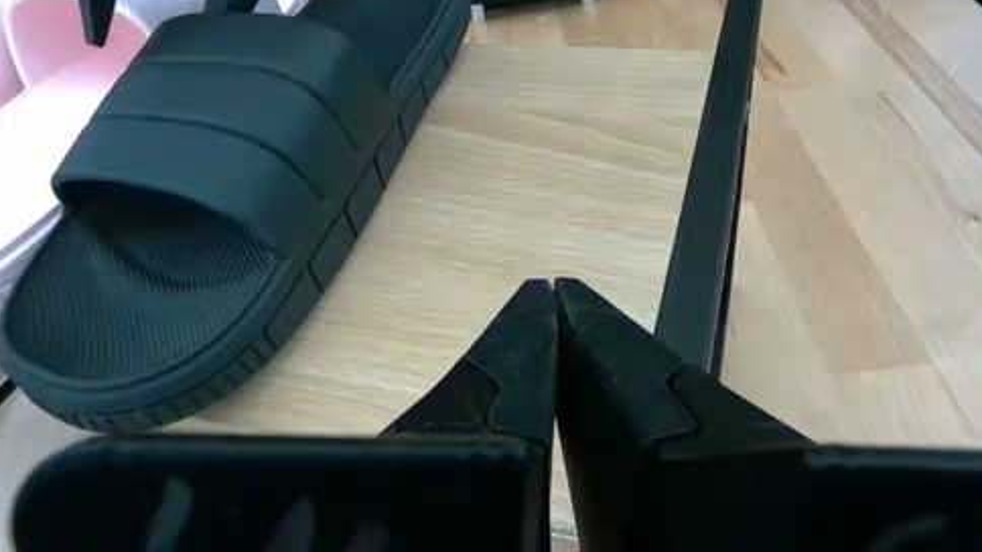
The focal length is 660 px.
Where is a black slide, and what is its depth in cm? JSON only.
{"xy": [234, 167], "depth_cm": 17.7}
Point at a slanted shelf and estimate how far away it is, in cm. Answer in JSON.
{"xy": [528, 187], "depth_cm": 23.0}
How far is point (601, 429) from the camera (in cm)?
7.3
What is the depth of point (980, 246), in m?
0.349
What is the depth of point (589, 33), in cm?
58.8
